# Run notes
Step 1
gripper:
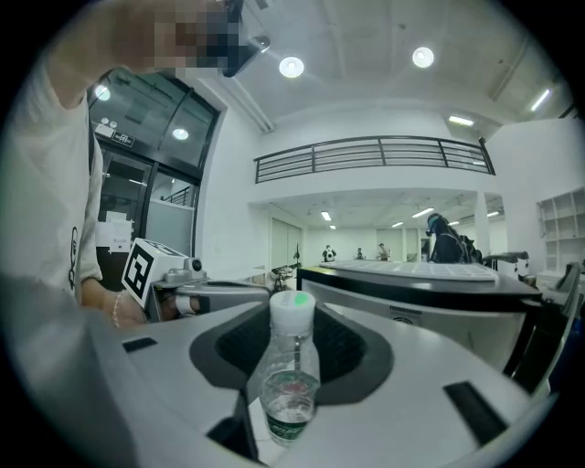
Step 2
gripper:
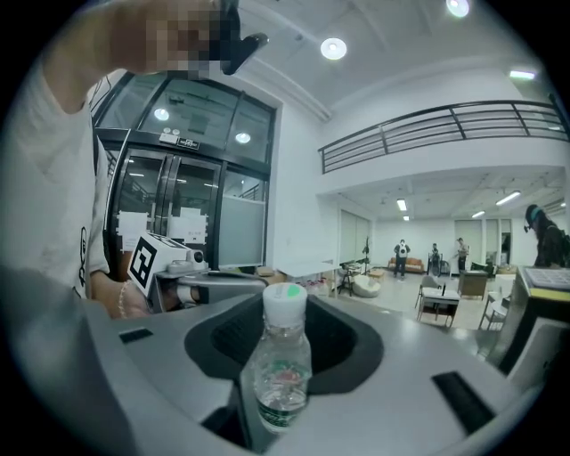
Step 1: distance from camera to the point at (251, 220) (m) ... 3.62
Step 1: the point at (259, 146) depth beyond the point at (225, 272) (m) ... 1.19
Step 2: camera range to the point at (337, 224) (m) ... 3.96
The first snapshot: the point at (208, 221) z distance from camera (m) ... 2.38
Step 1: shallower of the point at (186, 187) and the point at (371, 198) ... point at (186, 187)
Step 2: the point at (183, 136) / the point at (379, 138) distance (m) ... 3.77
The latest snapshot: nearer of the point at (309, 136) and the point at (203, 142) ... point at (203, 142)
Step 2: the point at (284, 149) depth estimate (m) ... 2.67
